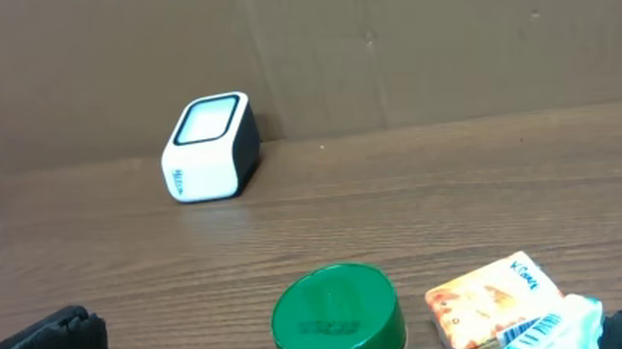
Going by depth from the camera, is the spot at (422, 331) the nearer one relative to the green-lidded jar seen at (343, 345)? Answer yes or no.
no

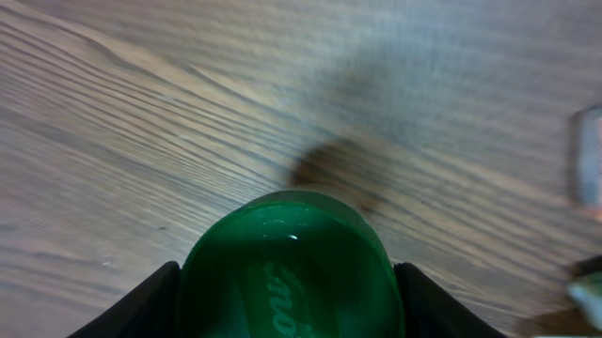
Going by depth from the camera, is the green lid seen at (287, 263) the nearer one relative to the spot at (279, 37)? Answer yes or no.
yes

